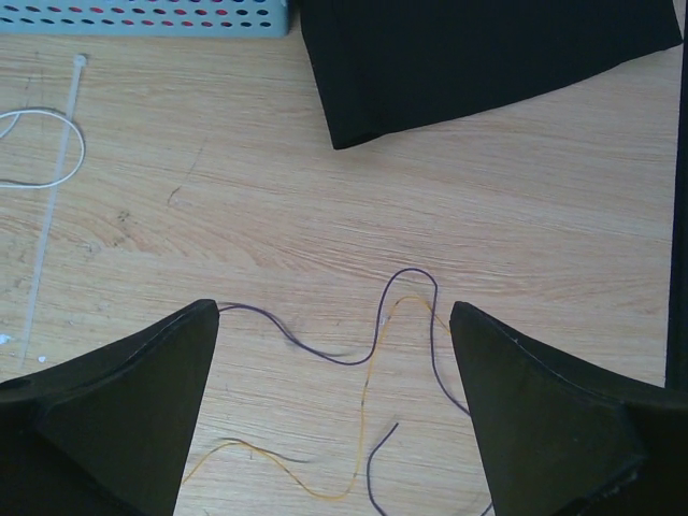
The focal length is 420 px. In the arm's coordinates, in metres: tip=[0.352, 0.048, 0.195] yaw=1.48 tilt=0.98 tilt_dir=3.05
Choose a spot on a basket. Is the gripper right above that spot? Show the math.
Basket: pixel (216, 18)
Going straight down, the gripper lands at: (340, 308)
Offset right in the image ≈ -0.092 m
Offset up in the image ≈ 0.213 m
Image right, in the arm's axes = (cos(yaw), sin(yaw)) = (cos(1.48), sin(1.48)) = (0.091, 0.996)
Image up, in the arm's axes = (-sin(yaw), cos(yaw)) = (-0.996, 0.091)
Move = offset right × image right + offset up × image up = -0.092 × (0.091, 0.996) + 0.213 × (-0.996, 0.091) = (-0.221, -0.072) m
New position = tip + move = (0.352, 0.048) + (-0.221, -0.072) = (0.131, -0.024) m
Distance to move = √((-0.221)² + (-0.072)²) = 0.232 m
Lined up (within 0.02 m)? 0.232 ≥ 0.02, so no
